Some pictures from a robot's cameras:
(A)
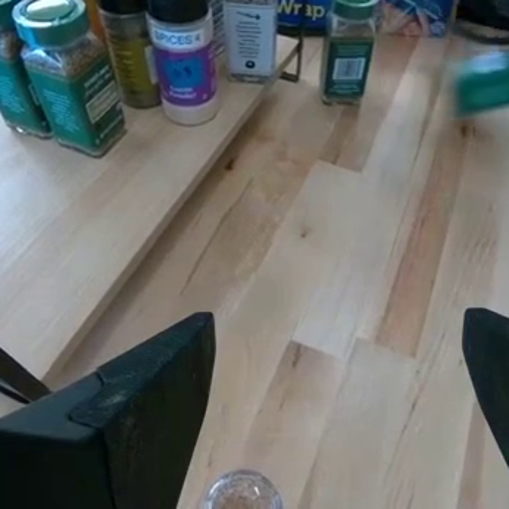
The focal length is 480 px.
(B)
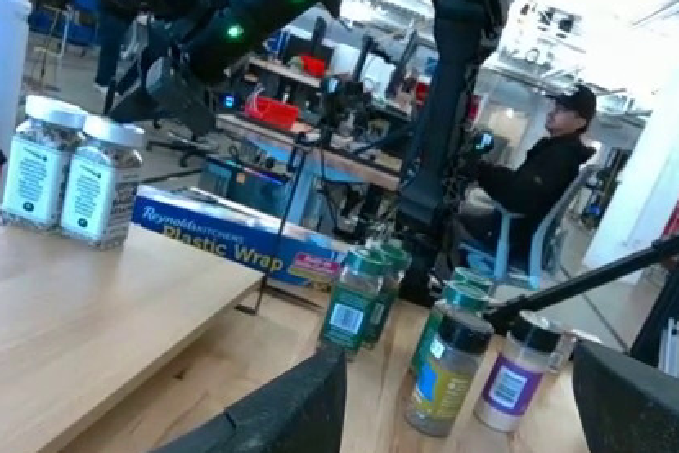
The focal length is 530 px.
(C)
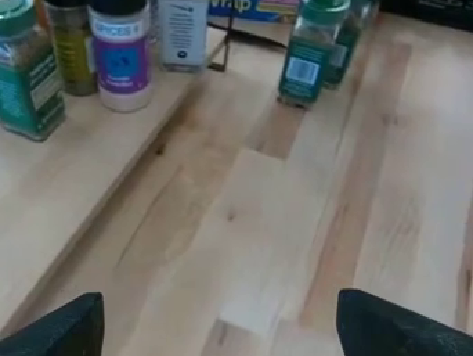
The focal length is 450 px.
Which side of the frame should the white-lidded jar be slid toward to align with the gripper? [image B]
right

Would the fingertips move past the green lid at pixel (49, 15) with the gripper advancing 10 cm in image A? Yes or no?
no

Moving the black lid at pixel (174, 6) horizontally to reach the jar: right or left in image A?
left

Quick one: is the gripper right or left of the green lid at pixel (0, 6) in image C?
right

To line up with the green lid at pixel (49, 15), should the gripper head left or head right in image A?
left

